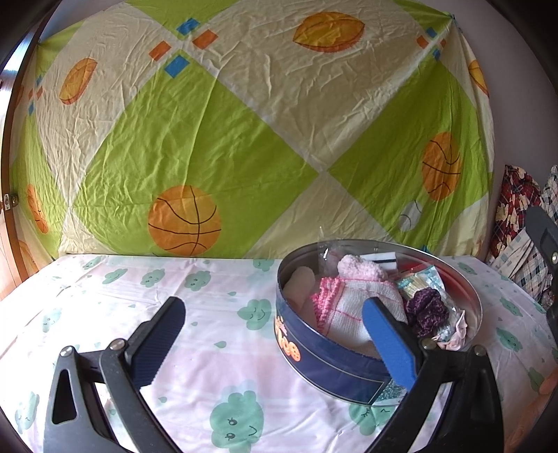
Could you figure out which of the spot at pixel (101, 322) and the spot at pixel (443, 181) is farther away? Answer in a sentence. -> From the camera's viewpoint, the farther of the spot at pixel (101, 322) and the spot at pixel (443, 181) is the spot at pixel (443, 181).
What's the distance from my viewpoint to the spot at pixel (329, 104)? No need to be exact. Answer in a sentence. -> Measured from the camera, the spot at pixel (329, 104) is 30cm away.
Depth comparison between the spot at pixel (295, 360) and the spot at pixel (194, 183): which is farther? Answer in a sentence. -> Between the spot at pixel (295, 360) and the spot at pixel (194, 183), the greater distance from the camera belongs to the spot at pixel (194, 183).
